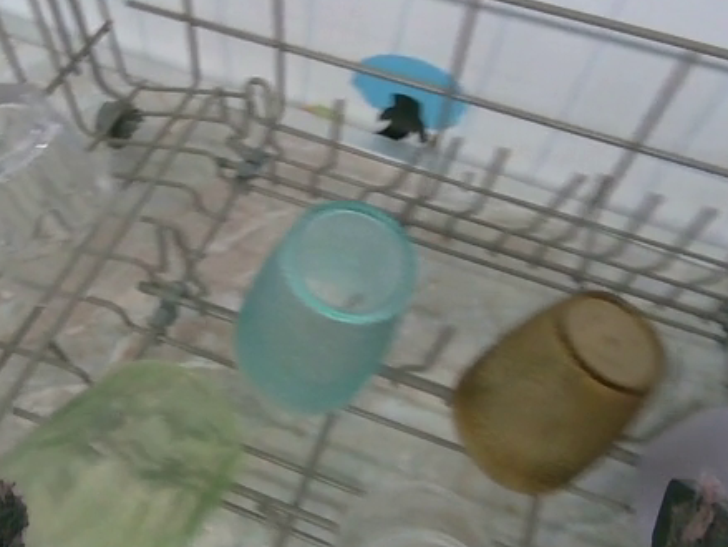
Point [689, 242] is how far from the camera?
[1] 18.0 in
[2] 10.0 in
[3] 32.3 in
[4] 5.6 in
[1]
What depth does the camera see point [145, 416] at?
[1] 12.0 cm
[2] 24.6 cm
[2]
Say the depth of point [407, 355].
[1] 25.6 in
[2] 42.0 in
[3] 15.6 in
[3]
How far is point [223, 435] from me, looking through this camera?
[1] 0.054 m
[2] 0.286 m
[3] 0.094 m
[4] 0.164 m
[2]
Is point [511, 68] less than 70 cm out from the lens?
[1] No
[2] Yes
[2]
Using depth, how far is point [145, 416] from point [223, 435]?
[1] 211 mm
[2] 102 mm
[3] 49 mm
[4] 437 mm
[3]
